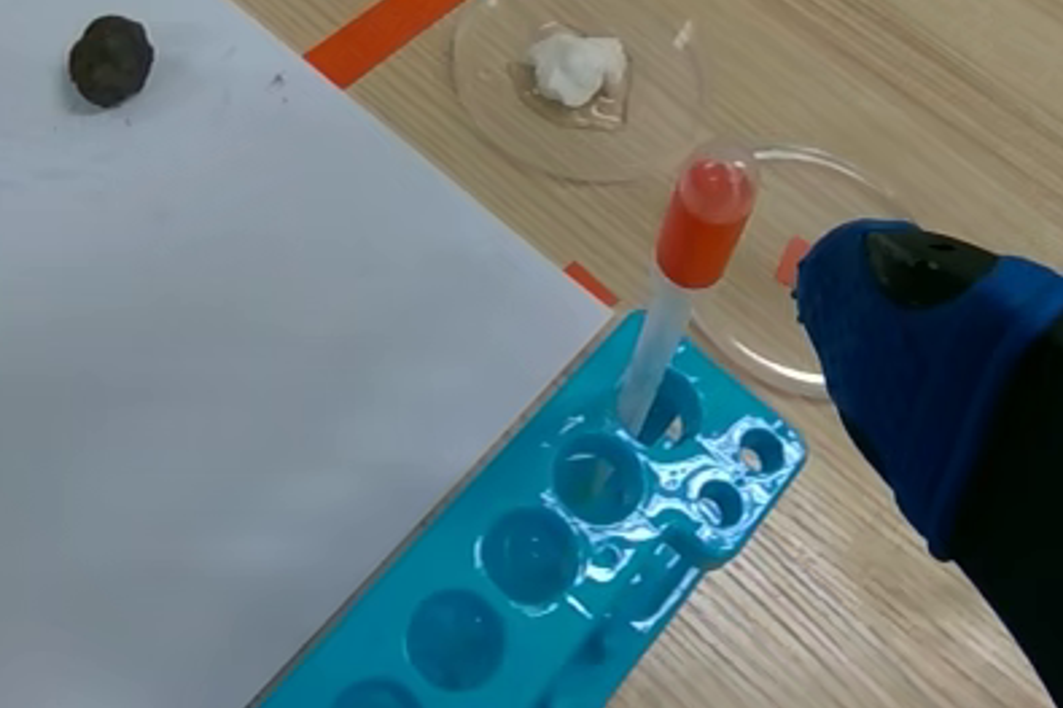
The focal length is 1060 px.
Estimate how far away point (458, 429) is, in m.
0.301
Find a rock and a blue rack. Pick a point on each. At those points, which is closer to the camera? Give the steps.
Rock: at (111, 60), depth ≈ 32.7 cm
Blue rack: at (423, 693), depth ≈ 24.9 cm
Compare the depths: 24.9 < 32.7
Closer: blue rack
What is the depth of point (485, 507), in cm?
27.5
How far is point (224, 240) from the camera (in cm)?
32.0
